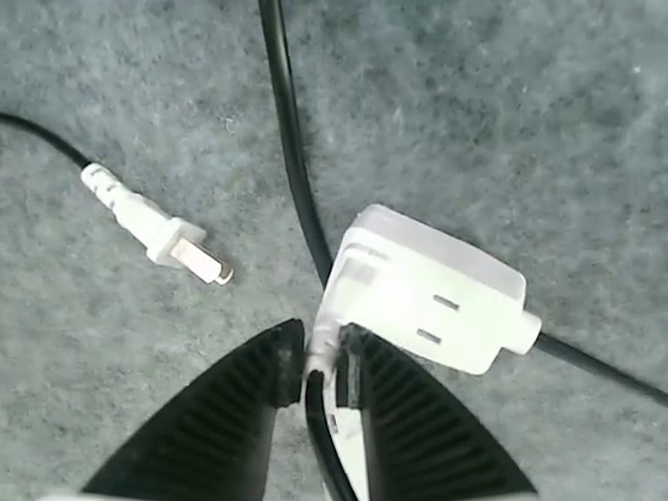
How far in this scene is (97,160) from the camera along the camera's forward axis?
0.17 metres

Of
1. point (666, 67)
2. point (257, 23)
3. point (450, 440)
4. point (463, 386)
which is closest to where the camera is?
point (450, 440)

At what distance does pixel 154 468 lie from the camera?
0.272 feet

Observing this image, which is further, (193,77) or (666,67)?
(193,77)

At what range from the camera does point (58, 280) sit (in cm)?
20.0

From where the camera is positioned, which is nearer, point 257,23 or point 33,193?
point 257,23

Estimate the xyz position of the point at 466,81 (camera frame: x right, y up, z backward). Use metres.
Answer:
(0.032, 0.041, -0.133)

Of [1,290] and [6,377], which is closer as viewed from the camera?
[1,290]

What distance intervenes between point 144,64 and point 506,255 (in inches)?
4.48

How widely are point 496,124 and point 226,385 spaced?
3.50 inches

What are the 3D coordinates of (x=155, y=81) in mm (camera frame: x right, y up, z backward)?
(-50, 48, -157)

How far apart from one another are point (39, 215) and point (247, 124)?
3.40 inches

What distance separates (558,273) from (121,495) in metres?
0.12

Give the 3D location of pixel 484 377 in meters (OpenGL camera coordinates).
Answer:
(0.046, -0.039, -0.167)

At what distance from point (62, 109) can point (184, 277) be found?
63mm

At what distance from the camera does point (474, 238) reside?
0.15 metres

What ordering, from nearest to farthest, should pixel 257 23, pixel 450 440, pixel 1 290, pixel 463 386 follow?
pixel 450 440 → pixel 257 23 → pixel 463 386 → pixel 1 290

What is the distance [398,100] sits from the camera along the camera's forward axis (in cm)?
14.0

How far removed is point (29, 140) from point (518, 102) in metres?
0.15

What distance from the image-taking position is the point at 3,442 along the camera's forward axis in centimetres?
25.1

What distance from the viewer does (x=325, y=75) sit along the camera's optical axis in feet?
0.47

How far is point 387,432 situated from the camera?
99mm

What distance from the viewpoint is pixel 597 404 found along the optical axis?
16.0 cm
